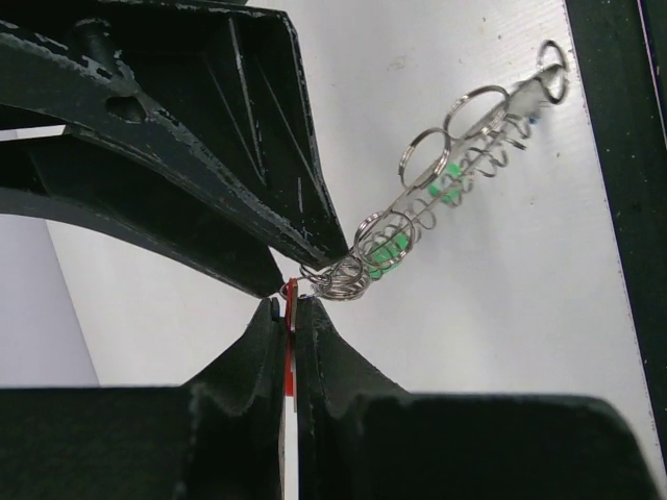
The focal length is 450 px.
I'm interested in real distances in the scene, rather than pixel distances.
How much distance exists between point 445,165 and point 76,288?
0.579m

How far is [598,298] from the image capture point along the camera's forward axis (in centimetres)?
33.1

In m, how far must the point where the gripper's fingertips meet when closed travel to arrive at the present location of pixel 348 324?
0.297

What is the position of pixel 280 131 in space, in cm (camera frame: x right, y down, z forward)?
(-1.7, -3.8, 14.7)

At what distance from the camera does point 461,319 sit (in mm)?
384

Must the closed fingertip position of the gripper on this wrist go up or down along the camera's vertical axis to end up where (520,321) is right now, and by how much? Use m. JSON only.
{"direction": "down", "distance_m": 0.036}

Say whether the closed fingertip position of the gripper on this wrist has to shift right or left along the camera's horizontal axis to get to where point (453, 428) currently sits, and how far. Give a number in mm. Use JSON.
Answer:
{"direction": "right", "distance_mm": 20}

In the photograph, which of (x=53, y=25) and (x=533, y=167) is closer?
(x=53, y=25)

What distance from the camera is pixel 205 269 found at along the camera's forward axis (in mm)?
160

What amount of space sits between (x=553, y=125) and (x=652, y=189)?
2.90 inches

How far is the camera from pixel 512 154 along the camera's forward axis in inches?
13.25

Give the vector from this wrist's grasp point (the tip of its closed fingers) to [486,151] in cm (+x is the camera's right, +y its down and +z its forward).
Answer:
(12.4, -9.3, 19.6)

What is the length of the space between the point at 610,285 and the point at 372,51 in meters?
0.249

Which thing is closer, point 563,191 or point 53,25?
point 53,25

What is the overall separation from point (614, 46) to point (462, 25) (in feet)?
0.322

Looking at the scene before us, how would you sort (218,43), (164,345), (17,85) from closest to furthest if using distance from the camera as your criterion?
1. (17,85)
2. (218,43)
3. (164,345)

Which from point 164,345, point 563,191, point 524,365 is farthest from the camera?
point 164,345

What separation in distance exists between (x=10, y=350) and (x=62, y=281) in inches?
4.74

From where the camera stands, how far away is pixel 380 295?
0.415m

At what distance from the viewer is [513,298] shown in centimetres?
36.0

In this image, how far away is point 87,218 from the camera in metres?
0.140

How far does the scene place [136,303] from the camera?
23.59 inches

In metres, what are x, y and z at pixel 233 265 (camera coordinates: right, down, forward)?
(-0.037, 0.006, 0.166)

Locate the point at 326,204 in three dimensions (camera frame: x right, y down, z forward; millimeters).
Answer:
(-2, -15, 149)

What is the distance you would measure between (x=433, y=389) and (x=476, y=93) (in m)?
0.251

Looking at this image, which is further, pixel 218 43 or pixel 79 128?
pixel 218 43

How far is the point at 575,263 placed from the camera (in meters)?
0.333
